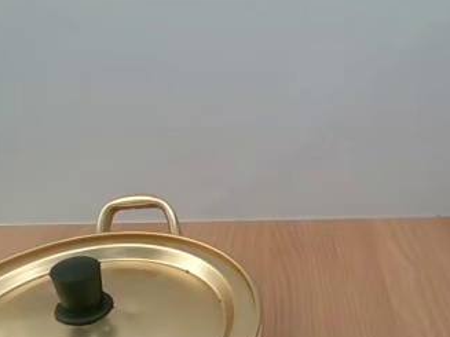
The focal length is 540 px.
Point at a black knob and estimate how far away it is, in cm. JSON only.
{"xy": [79, 290], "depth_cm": 23.8}
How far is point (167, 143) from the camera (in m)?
0.470
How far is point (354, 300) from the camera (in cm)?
38.4
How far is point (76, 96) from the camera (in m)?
0.451
